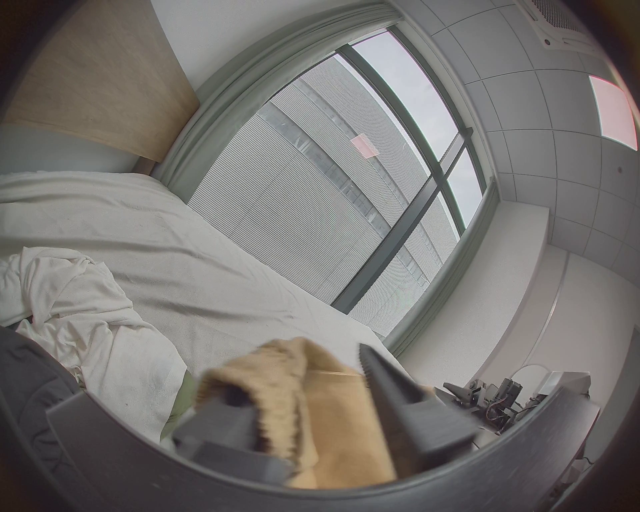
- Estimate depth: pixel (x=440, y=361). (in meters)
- 1.358 meters or so.
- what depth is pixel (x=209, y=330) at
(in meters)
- It's 0.299 meters away.
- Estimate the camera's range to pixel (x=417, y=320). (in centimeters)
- It's about 155.8 centimeters away.
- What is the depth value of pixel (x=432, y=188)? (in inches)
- Close to 53.1 inches.
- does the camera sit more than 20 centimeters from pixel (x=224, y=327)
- yes
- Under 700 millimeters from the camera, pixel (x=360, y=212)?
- no
